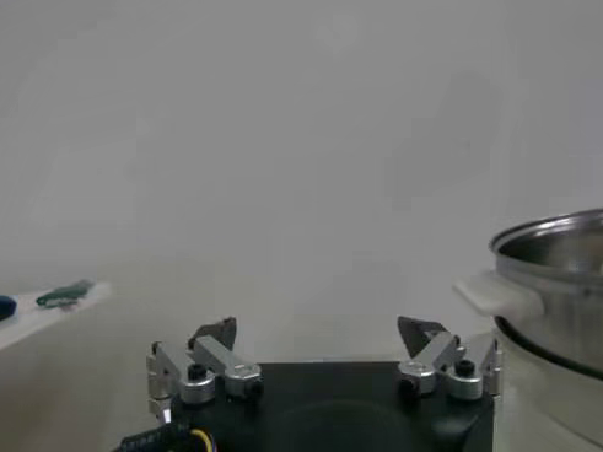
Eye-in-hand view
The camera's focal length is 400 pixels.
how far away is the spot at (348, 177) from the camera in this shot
0.63 metres
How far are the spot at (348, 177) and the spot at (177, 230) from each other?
0.29 metres
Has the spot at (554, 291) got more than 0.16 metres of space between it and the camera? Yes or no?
Yes
